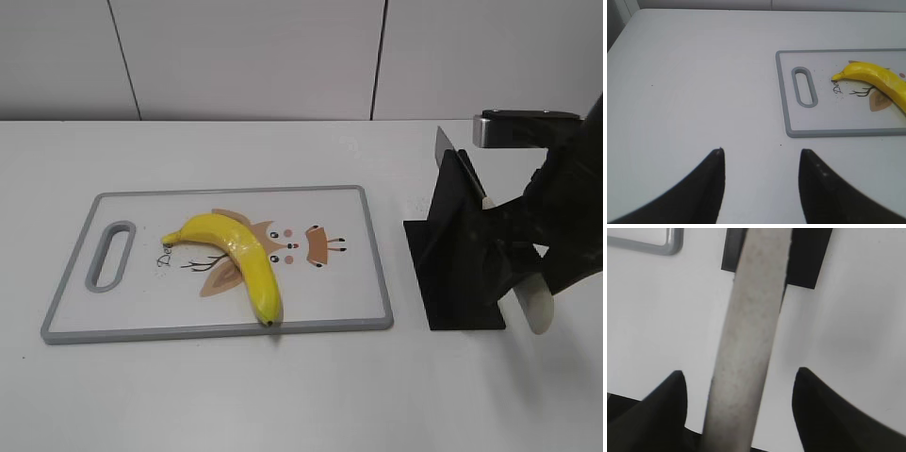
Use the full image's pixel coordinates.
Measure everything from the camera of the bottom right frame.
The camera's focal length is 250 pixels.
Query: What forward advance puts the fingertips level with the board near (672, 246)? Measure in centimetres. Answer in JSON.
Result: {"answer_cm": 11.5}
Query: Determine whether the gripper is lined up with the board near (672, 246) to a tolerance of 3.1 centimetres. Answer in JSON.
Result: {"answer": false}
Query: How far away from the fingertips is the knife handle near (752, 325)? Measure in centimetres. Answer in JSON.
Result: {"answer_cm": 5.8}
